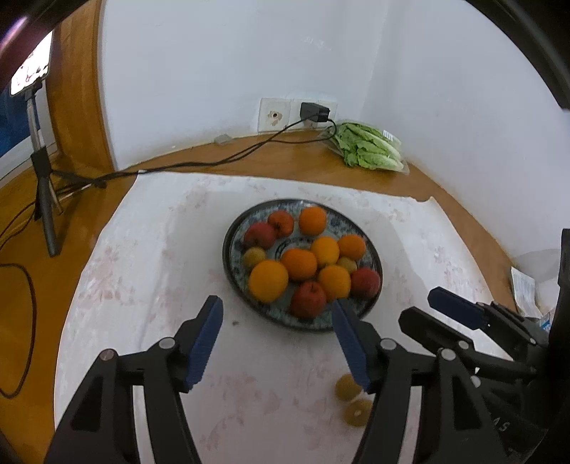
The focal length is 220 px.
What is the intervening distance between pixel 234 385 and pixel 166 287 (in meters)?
0.113

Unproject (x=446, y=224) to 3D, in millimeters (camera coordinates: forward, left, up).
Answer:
(340, -342, 39)

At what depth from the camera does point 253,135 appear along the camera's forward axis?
472mm

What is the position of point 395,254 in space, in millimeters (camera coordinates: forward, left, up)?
(272, -166, -14)

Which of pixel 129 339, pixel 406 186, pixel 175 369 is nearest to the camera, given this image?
pixel 175 369

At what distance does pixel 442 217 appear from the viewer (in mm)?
353

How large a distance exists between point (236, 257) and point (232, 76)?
372 millimetres

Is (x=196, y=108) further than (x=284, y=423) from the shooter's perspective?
Yes

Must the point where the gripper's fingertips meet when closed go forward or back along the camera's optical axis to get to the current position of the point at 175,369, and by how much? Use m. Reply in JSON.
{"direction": "back", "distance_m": 0.067}

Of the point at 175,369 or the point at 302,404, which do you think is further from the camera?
the point at 302,404

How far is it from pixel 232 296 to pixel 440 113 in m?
0.698

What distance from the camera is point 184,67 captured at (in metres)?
0.270

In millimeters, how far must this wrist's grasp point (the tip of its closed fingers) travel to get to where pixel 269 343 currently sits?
69

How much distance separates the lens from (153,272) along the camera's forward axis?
0.200 meters

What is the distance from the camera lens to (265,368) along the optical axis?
0.161 m

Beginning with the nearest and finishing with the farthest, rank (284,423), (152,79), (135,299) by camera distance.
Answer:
(284,423) < (135,299) < (152,79)

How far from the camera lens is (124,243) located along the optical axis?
21.5cm

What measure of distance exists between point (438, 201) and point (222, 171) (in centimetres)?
50.7

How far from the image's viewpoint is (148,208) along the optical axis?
260mm

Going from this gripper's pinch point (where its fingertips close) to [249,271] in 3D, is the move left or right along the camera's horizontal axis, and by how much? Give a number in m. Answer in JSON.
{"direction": "left", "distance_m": 0.026}

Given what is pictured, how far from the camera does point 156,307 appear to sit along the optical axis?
0.580 ft

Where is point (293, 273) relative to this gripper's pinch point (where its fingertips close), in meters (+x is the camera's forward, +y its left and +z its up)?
(0.067, -0.016, 0.008)

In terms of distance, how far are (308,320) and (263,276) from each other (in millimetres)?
58

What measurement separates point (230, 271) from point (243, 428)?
0.139 m

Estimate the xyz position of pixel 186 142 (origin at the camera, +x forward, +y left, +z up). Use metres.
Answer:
(0.388, 0.184, 0.208)

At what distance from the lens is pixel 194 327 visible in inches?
3.34

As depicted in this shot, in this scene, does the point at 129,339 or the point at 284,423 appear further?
the point at 129,339
